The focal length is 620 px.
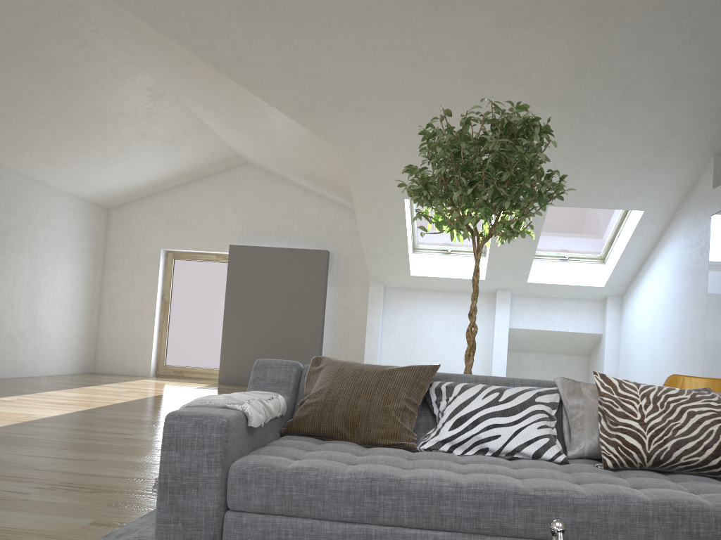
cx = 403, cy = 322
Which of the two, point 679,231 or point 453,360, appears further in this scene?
point 453,360

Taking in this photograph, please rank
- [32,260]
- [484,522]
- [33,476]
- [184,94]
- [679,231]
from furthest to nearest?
[32,260], [184,94], [679,231], [33,476], [484,522]

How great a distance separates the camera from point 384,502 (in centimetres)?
181

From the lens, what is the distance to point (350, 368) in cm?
251

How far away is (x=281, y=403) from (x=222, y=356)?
797cm

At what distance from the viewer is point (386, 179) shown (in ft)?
22.6

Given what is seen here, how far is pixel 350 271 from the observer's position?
10203 mm

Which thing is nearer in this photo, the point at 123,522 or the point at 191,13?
the point at 123,522

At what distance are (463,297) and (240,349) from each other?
3657mm

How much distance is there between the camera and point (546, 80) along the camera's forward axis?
5388mm

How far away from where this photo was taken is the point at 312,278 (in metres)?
9.93

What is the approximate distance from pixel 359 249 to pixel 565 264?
3358 mm

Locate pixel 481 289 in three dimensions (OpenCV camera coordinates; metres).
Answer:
(1.13, -0.47, 9.06)

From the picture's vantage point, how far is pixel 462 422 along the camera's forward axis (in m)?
2.29

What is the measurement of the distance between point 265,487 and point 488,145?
1.77m

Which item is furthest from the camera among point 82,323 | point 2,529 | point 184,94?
point 82,323

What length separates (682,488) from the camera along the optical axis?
1.94 metres

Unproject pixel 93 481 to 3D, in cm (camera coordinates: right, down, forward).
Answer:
(-156, 80, 315)

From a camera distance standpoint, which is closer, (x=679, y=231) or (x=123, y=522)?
(x=123, y=522)

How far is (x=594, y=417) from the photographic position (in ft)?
7.71

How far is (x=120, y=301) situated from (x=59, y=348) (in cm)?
132

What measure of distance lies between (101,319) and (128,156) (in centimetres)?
305

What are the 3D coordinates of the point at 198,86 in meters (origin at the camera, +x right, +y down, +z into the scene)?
(-2.18, -2.50, 6.64)
